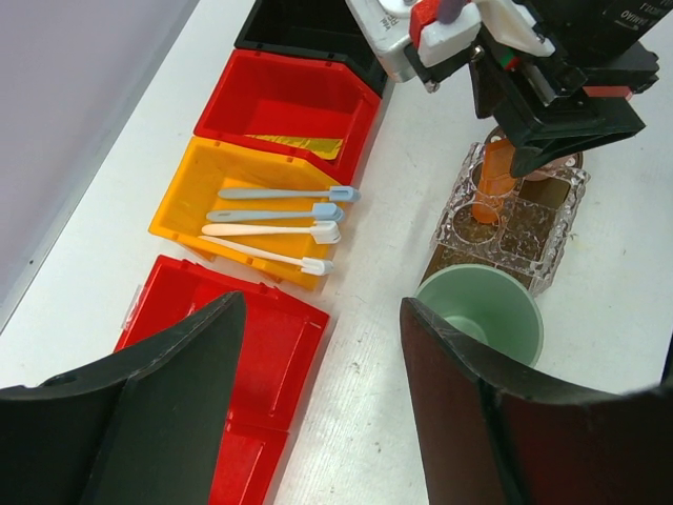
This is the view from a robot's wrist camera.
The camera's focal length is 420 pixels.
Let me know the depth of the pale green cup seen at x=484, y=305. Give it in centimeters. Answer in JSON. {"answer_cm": 32.9}
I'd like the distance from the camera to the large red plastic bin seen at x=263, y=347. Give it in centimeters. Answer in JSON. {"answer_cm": 45.1}
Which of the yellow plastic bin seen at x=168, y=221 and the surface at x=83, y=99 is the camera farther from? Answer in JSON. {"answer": "surface at x=83, y=99"}
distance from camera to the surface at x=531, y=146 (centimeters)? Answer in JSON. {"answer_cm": 21.3}
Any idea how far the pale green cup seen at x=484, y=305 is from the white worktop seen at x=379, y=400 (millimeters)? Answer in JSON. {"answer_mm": 157}
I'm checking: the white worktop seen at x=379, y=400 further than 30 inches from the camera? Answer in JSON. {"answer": false}
